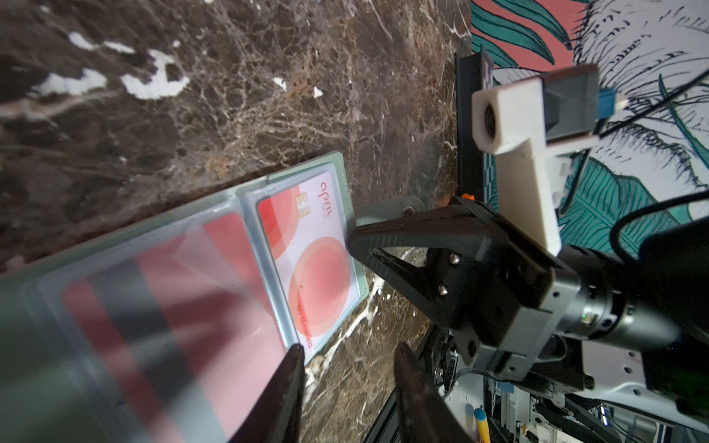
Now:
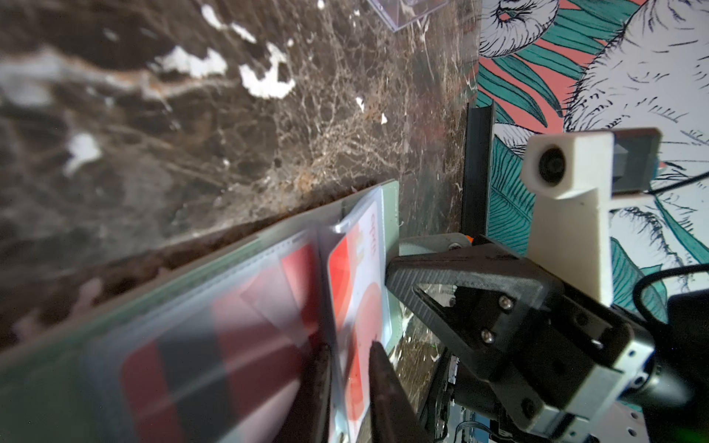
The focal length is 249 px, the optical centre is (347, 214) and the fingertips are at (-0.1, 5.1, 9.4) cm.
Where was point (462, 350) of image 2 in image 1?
[421, 303]
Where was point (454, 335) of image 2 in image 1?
[413, 290]
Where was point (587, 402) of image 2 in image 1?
[520, 340]
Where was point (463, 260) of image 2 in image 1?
[417, 223]
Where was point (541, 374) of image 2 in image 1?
[488, 319]
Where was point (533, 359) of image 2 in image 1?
[483, 306]
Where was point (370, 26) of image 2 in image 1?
[282, 3]
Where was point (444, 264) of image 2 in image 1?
[397, 228]
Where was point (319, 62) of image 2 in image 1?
[217, 53]
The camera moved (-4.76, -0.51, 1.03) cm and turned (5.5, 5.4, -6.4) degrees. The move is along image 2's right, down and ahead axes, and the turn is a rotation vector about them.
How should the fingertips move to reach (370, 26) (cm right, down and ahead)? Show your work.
In image 1: (282, 3)
Lens distortion: small
Without the rotation = (282, 3) rotated by (-5.5, -5.4, 6.4) degrees = (284, 30)
Shift in x = 284 - 370 = -86 px
Pixels from centre = 284 - 347 = -63 px
Depth = (focal length · move right - pixels from centre · move ahead) / shift = (249 · (-4.76) - (-63) · 1.03) / (-86) = (-1185.24 - (-64.89)) / (-86) = -1120.35 / (-86) = 13.0 cm
Right of the camera ≈ 1.2 cm
Down from the camera ≈ -9.1 cm
From the fingertips = (right, down, depth) - fingertips = (1.2, -9.1, 13.0) - (-0.1, 5.1, 9.4) = (1.3, -14.2, 3.6) cm
Between the fingers? no
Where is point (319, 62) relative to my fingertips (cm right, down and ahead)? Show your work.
In image 1: (217, 53)
Lens distortion: small
Without the rotation = (217, 53) rotated by (-5.5, -5.4, 6.4) degrees = (212, 64)
Shift in x = 212 - 319 = -107 px
Pixels from centre = 212 - 347 = -135 px
Depth = (focal length · move right - pixels from centre · move ahead) / shift = (249 · (-4.76) - (-135) · 1.03) / (-107) = (-1185.24 - (-139.05)) / (-107) = -1046.19 / (-107) = 9.8 cm
Right of the camera ≈ -1.1 cm
Down from the camera ≈ -5.6 cm
From the fingertips = (right, down, depth) - fingertips = (-1.1, -5.6, 9.8) - (-0.1, 5.1, 9.4) = (-1.0, -10.7, 0.4) cm
Between the fingers? no
